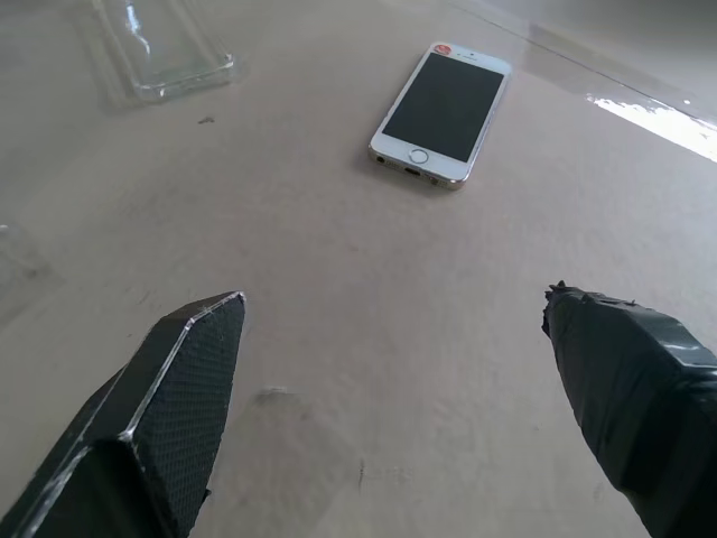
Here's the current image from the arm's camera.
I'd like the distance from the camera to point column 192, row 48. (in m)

0.284m

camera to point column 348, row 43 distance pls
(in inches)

11.7in

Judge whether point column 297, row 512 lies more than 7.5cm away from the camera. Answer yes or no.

yes

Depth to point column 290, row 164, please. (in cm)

23.5cm

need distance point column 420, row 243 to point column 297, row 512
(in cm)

12.4cm

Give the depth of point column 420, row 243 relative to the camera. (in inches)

8.3in

